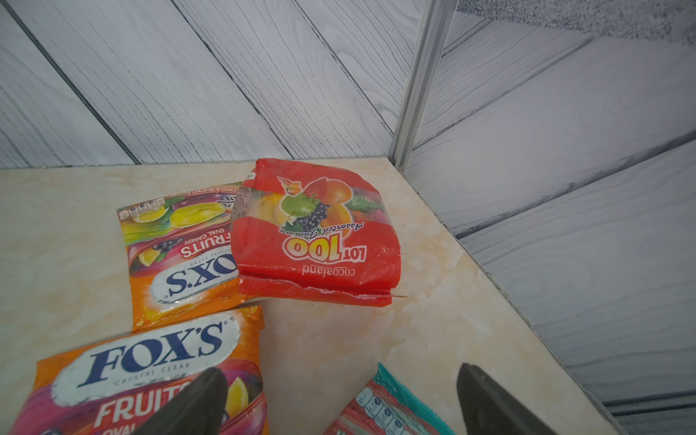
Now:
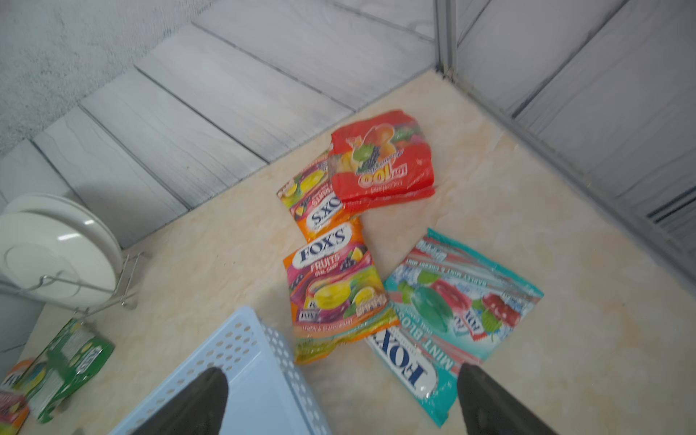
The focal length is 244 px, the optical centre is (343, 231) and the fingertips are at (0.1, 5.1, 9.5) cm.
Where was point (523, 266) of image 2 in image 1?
out of view
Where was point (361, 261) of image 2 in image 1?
[241, 419]
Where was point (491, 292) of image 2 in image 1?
out of view
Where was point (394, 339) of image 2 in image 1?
out of view
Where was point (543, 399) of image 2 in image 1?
out of view
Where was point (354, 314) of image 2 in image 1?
out of view
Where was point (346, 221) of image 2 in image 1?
[234, 308]
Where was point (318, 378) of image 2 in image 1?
out of view
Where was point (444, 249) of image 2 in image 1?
[406, 419]
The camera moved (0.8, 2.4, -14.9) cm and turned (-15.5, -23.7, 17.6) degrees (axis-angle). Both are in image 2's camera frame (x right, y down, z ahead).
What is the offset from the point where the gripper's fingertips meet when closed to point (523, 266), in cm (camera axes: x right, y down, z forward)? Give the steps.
Same point in image 1: out of view, so can't triangulate
Depth by eye ≈ 26.7 cm
Right of the camera ≈ 19.7 cm
Down from the camera ≈ 3.6 cm
Offset = (right, down, depth) - fingertips = (19.7, 3.6, 26.7) - (0.1, 5.1, 9.5) = (19.6, -1.5, 17.2) cm
Between the fingers? no
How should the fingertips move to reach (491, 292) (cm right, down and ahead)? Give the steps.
Same point in image 1: out of view, so can't triangulate
Depth by eye ≈ 25.3 cm
Right of the camera ≈ 15.4 cm
Down from the camera ≈ 5.9 cm
Offset = (right, down, depth) - fingertips = (15.4, 5.9, 25.3) - (0.1, 5.1, 9.5) = (15.3, 0.8, 15.8) cm
Between the fingers? no
